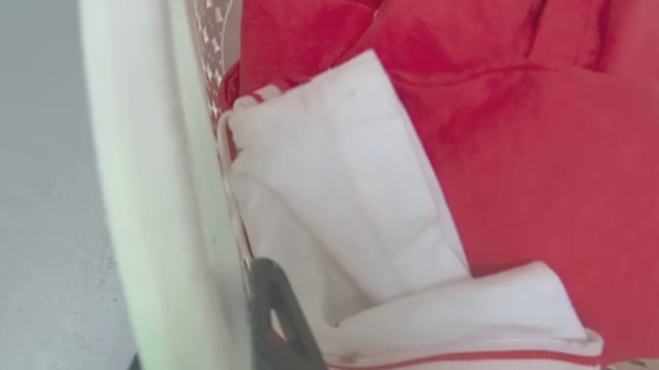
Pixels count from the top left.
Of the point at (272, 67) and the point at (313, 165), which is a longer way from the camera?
the point at (272, 67)

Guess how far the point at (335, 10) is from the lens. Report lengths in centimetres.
19.6 cm

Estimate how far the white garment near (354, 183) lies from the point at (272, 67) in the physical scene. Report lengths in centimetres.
5.7 cm

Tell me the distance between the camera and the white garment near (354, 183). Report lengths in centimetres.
16.3 cm

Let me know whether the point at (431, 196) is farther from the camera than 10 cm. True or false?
true

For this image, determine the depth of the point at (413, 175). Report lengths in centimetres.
16.2 cm

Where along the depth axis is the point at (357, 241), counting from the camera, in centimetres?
16.6 cm

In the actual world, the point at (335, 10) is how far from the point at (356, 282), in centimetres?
9.4 cm

